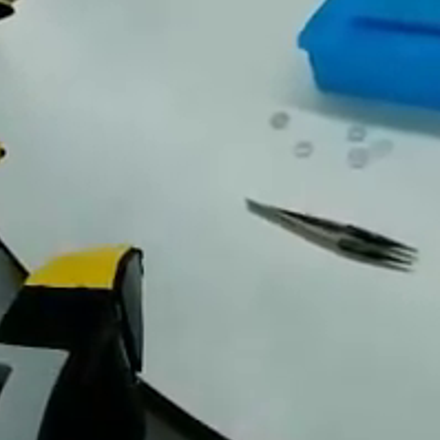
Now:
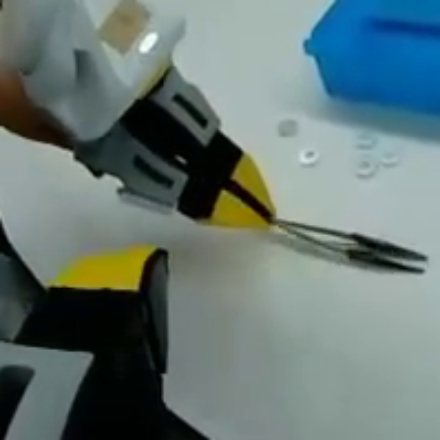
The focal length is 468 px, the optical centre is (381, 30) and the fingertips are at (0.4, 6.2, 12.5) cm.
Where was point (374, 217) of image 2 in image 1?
[364, 209]
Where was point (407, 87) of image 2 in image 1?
[398, 82]
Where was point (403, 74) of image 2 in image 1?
[395, 68]
